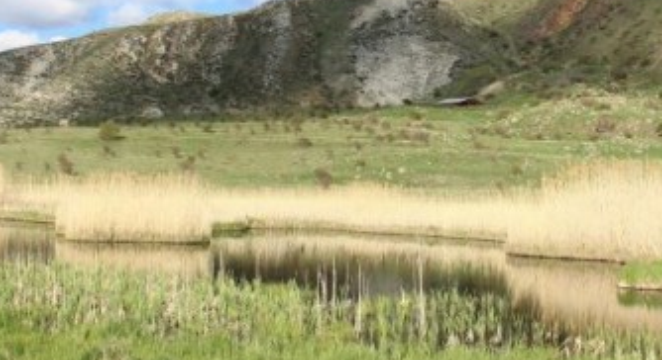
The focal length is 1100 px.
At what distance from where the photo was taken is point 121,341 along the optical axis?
14439 millimetres

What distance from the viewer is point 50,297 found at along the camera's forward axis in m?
17.9

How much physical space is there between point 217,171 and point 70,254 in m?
22.5

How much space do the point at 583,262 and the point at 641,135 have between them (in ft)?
96.9

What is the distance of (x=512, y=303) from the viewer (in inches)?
887

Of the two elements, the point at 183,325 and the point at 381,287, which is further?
the point at 381,287

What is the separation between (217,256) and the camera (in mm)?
30811

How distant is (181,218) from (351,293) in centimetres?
1169

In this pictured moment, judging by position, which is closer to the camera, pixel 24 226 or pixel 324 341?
pixel 324 341

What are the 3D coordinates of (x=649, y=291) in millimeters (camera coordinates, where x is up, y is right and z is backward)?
(-2545, 7225, -24702)

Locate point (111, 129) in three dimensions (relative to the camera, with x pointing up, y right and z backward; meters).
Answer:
(2.79, -11.99, -60.73)

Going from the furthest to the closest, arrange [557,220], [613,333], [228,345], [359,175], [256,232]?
1. [359,175]
2. [256,232]
3. [557,220]
4. [613,333]
5. [228,345]

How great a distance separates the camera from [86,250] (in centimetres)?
3166

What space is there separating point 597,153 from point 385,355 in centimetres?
3889

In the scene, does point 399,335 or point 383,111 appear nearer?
point 399,335

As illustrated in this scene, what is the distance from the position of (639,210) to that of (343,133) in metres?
34.2

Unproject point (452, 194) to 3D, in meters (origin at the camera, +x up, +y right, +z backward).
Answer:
(-0.60, 4.95, -44.40)

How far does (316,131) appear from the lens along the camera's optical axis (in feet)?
210

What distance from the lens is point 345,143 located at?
188ft

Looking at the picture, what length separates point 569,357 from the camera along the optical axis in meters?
16.1

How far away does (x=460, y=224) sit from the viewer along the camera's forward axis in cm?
3685

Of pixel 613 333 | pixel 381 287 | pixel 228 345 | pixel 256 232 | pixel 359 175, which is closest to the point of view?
pixel 228 345

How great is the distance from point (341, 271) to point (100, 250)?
794 centimetres
